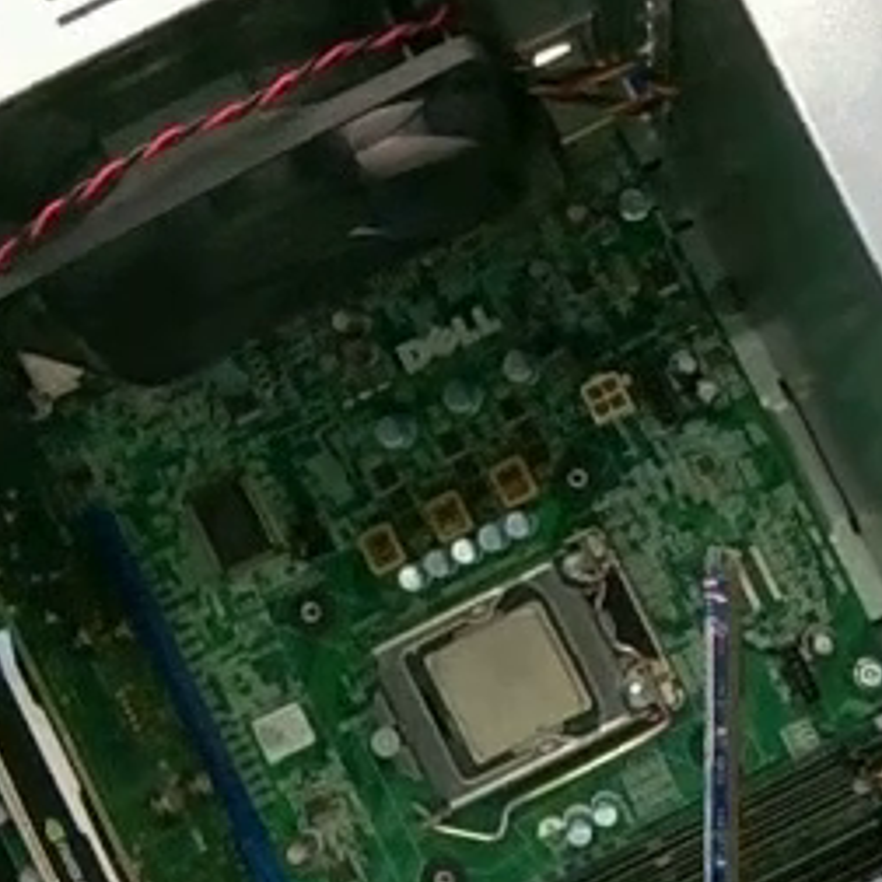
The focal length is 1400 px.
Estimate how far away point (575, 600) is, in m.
0.346
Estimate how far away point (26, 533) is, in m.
0.301
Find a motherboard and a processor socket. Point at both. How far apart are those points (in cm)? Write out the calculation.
Motherboard: pixel (264, 687), depth ≈ 34.8 cm
Processor socket: pixel (533, 680), depth ≈ 34.3 cm
Offset across the image ≈ 6.8 cm
Depth offset = 34.8 − 34.3 = 0.5 cm
Distance = √(offset across the image² + depth offset²) = √(6.8² + 0.5²) = 6.8 cm
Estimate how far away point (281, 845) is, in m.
0.346
